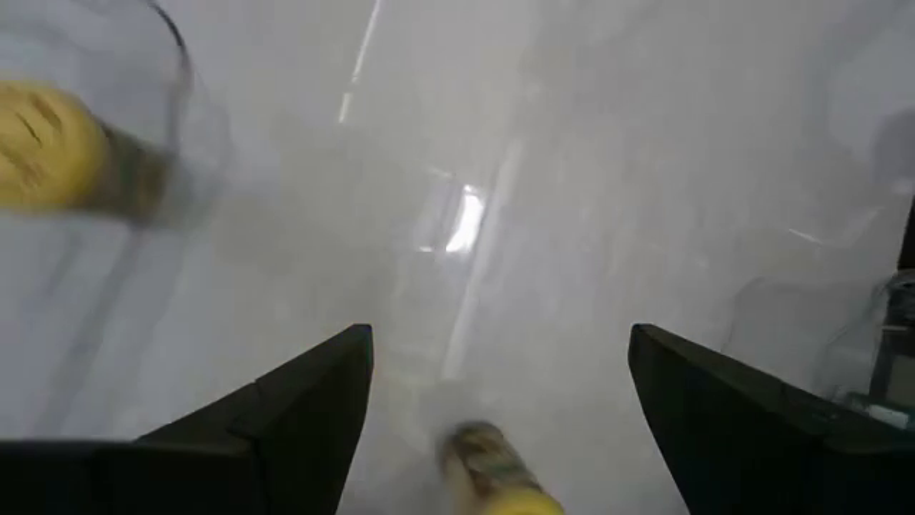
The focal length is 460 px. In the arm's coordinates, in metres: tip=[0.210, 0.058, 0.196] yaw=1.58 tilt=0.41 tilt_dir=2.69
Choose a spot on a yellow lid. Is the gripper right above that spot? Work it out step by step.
Yellow lid: pixel (52, 136)
Going straight down, the gripper lands at: (419, 296)
Gap right in the image ~ -0.152 m
Gap up in the image ~ 0.068 m
Image right, in the arm's axes = (cos(yaw), sin(yaw)) = (cos(1.58), sin(1.58)) = (-0.009, 1.000)
Image up, in the arm's axes = (-sin(yaw), cos(yaw)) = (-1.000, -0.009)
Move = gap right * image right + gap up * image up = -0.152 * (-0.009, 1.000) + 0.068 * (-1.000, -0.009) = (-0.067, -0.153) m
Goal = tip + move = (0.210, 0.058) + (-0.067, -0.153) = (0.143, -0.095) m
Distance to move = sqrt((-0.067)**2 + (-0.153)**2) = 0.167 m
Lined up (within 0.02 m)? 0.167 >= 0.02, so no
